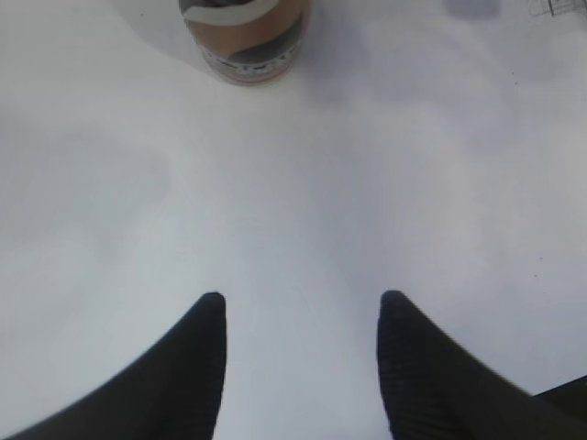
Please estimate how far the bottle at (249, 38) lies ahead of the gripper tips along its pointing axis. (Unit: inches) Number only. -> 3.8
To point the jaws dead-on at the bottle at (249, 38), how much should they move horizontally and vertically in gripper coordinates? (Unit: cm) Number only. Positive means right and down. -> (-2.1, -7.0)
